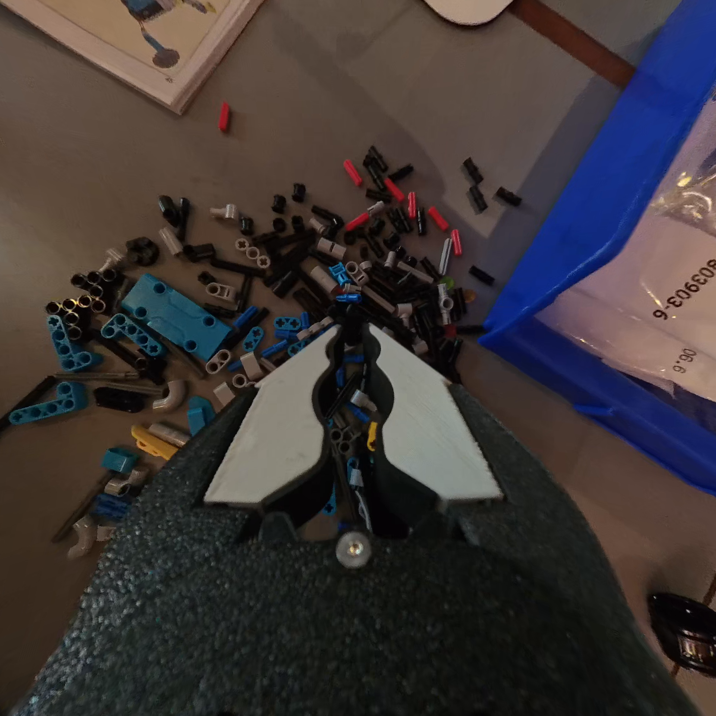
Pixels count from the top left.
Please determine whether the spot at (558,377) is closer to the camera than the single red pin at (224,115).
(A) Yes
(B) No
A
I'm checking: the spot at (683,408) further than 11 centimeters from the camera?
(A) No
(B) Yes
B
